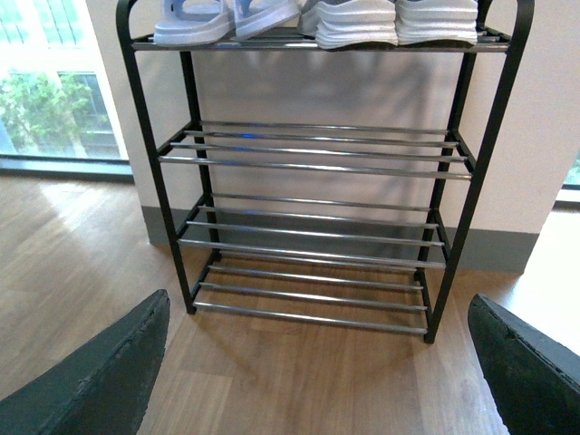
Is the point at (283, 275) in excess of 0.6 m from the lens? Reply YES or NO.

YES.

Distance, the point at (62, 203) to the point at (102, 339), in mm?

1352 mm.

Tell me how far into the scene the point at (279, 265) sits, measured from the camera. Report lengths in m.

0.938 m.

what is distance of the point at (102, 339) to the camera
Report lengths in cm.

7.4 cm.

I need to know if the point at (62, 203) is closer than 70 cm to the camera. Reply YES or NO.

NO.

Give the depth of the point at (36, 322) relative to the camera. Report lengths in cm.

81.0 cm.

